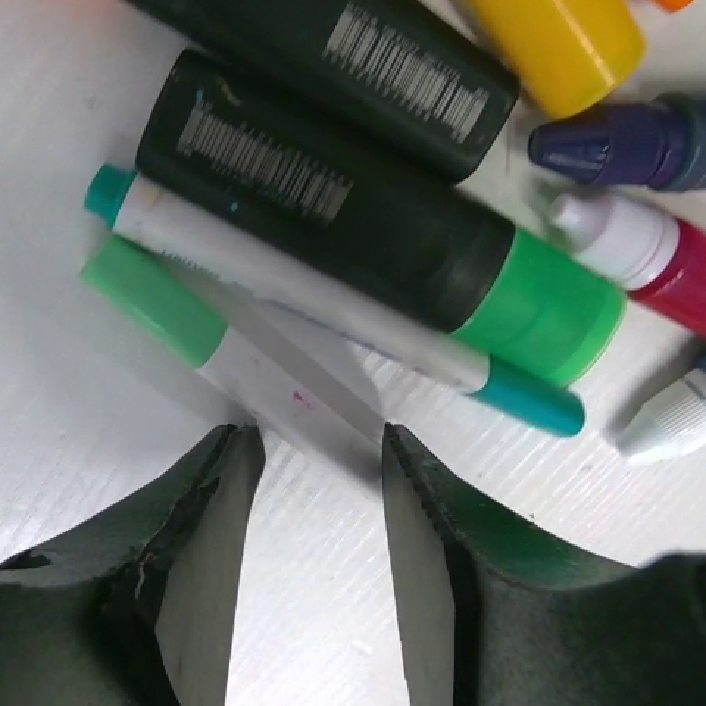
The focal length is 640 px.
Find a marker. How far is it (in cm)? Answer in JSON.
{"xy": [149, 214], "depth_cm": 11.7}
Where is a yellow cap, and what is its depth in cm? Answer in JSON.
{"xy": [569, 43], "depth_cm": 11.3}
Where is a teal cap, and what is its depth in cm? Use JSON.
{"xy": [516, 393], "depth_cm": 13.9}
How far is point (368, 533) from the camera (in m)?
0.166
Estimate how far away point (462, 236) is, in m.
0.127
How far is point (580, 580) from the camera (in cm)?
6.4
